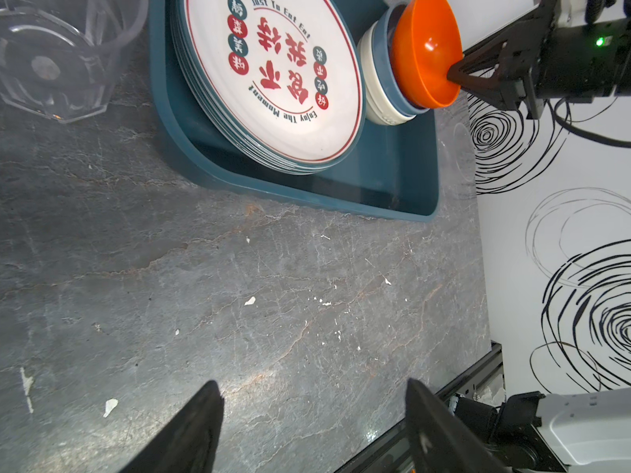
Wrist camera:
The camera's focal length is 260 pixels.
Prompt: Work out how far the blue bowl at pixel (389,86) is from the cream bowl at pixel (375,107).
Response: About 3.0 centimeters apart.

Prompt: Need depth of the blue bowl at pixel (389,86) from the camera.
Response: The depth is 30.5 centimeters.

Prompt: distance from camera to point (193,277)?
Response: Maybe 21.8 centimeters.

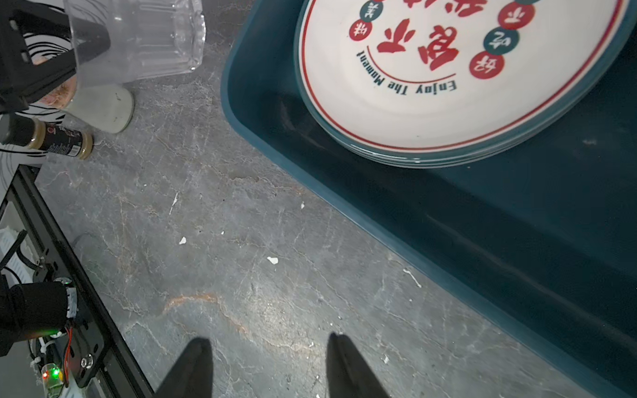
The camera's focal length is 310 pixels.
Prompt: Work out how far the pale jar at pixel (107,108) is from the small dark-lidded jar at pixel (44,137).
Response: About 9.8 centimeters apart.

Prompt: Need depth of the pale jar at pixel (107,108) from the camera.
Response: The depth is 36.6 centimeters.

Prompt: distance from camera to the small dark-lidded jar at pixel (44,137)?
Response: Maybe 36.3 centimeters.

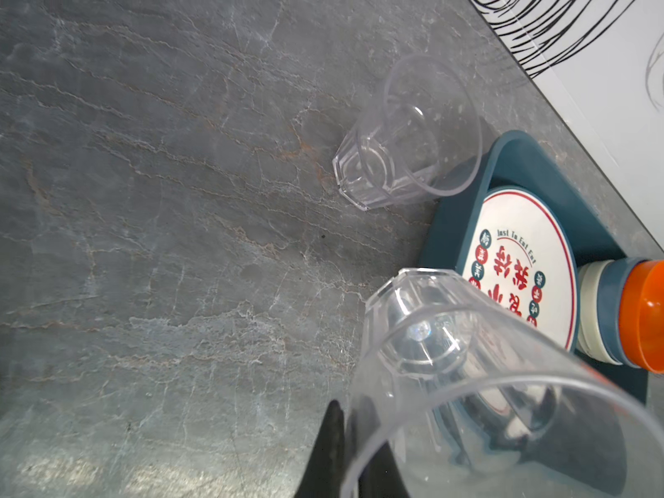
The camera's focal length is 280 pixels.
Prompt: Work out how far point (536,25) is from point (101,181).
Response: About 52.8 centimeters apart.

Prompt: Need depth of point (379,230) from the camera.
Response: The depth is 25.4 centimeters.

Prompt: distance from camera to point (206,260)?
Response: Maybe 19.6 centimeters.

